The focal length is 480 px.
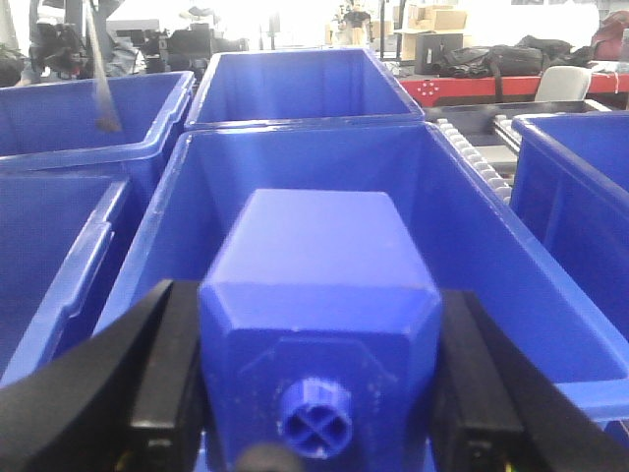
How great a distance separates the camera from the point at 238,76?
1044 millimetres

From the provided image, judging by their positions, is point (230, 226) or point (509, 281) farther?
point (230, 226)

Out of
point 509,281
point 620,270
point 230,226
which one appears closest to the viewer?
point 509,281

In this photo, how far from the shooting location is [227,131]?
25.49 inches

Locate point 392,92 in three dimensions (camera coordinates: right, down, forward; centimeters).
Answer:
(14.7, -20.0, 79.5)

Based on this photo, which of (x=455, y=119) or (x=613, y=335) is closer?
(x=613, y=335)

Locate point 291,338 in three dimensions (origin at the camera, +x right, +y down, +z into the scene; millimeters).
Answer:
(-2, 19, 76)

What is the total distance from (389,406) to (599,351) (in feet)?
0.977

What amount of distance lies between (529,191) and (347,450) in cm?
63.9

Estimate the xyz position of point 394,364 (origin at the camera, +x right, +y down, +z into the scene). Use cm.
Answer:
(1.5, 2.4, 7.8)

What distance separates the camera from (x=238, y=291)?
0.084 meters

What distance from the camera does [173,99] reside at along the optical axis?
2.322ft

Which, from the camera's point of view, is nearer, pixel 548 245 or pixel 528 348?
pixel 528 348

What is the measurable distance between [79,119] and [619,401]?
85.3 centimetres

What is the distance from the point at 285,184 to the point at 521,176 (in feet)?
1.050

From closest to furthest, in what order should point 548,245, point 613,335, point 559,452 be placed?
point 559,452 < point 613,335 < point 548,245

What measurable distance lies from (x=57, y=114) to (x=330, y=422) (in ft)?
2.959

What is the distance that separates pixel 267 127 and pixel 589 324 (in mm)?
451

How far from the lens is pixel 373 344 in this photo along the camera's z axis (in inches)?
3.02

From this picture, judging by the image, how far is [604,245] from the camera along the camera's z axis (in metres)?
0.498

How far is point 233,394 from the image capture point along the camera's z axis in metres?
0.081

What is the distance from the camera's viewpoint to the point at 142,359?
3.54 inches

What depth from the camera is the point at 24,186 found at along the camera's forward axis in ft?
1.800
